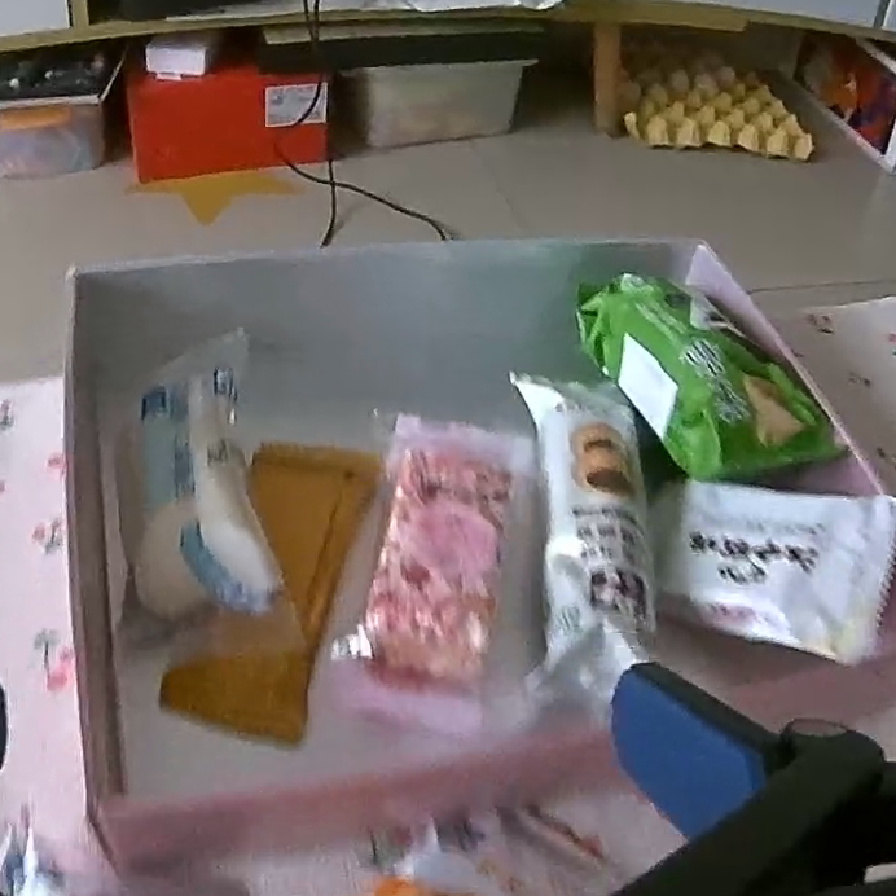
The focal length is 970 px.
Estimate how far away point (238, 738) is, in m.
0.216
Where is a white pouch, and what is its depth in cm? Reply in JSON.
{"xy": [778, 562], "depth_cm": 23.2}
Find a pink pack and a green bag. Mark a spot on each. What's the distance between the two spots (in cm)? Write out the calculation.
Pink pack: pixel (442, 562), depth ≈ 23.1 cm
Green bag: pixel (701, 381), depth ≈ 25.1 cm
Gap in the image plane ≈ 8.9 cm
Depth gap = 25.1 - 23.1 = 2.0 cm
Distance = √(gap in the image plane² + depth gap²) = √(8.9² + 2.0²) = 9.1 cm
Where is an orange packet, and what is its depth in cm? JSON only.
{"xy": [293, 594], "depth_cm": 23.8}
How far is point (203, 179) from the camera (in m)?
0.931
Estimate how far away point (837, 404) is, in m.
0.319
